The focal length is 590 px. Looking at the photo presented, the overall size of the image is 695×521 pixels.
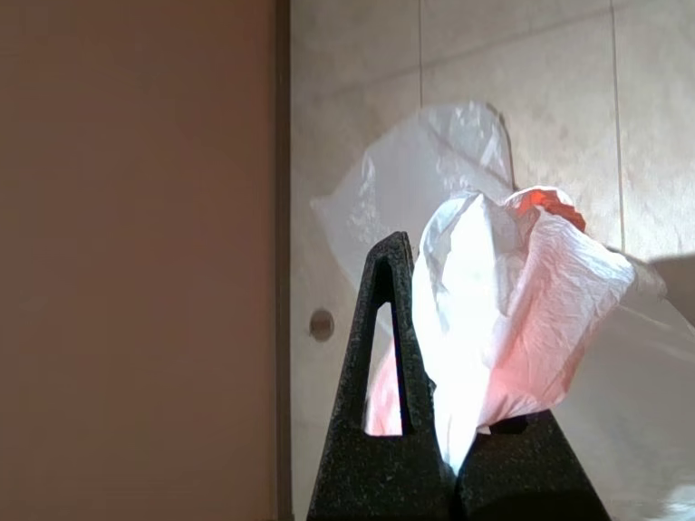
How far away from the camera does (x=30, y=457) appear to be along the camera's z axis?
2.448 ft

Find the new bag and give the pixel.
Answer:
(531, 311)

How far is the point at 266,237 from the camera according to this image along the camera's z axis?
1.112 m

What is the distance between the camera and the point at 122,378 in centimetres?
85.8

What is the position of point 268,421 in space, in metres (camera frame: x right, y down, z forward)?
(-0.149, 0.303, 1.083)

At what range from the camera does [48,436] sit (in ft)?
2.515

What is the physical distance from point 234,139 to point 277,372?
1.451ft

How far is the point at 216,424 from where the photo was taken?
38.93 inches

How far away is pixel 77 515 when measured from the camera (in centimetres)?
78.8

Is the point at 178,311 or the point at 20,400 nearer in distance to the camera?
the point at 20,400

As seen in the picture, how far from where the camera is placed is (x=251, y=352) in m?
1.065

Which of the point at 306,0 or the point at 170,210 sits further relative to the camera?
the point at 306,0

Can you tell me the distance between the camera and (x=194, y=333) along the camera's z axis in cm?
96.8

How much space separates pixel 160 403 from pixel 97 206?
12.42 inches

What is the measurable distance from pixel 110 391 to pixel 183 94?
484mm

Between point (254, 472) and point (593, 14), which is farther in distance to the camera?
point (254, 472)

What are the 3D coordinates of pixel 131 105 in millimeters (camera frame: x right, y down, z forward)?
(-327, -234, 889)

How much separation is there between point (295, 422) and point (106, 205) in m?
0.529
